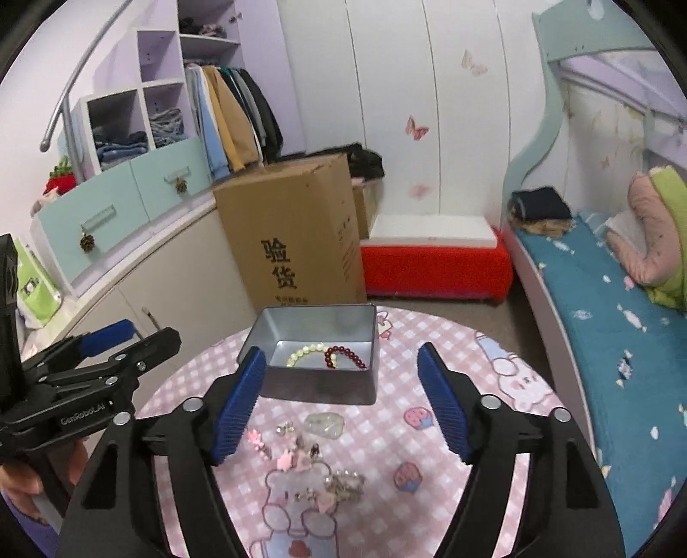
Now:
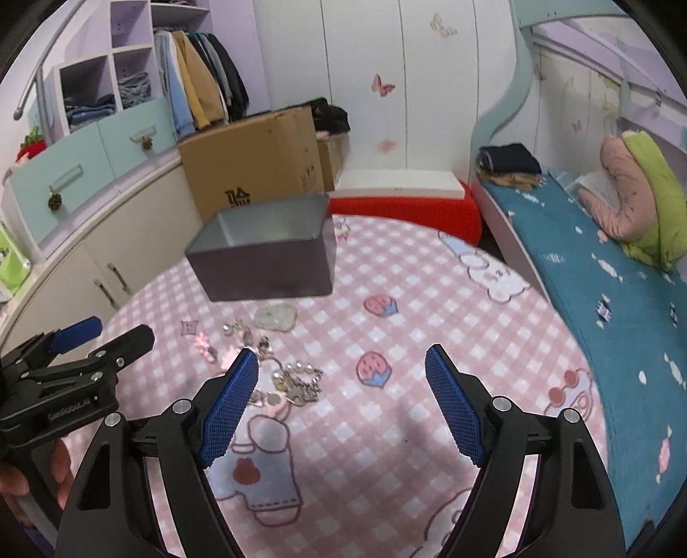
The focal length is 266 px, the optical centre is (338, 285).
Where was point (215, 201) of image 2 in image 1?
[252, 251]
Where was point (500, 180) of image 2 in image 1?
[532, 228]
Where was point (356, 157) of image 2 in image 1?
[390, 202]
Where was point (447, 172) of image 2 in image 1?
[479, 217]
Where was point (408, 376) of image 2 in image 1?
[435, 484]
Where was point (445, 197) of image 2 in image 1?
[478, 247]
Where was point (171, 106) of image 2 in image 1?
[205, 146]
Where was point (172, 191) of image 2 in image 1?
[208, 235]
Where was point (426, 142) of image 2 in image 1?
[459, 187]
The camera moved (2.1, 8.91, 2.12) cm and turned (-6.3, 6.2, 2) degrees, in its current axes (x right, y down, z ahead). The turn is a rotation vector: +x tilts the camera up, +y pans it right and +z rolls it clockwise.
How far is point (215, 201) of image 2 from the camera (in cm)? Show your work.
Same point in image 1: (252, 251)
Lens distortion: too large to triangulate
Estimated depth ≈ 90.2 cm
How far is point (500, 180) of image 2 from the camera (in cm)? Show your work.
Same point in image 1: (532, 228)
Lens distortion: too large to triangulate
Estimated depth ≈ 104.0 cm
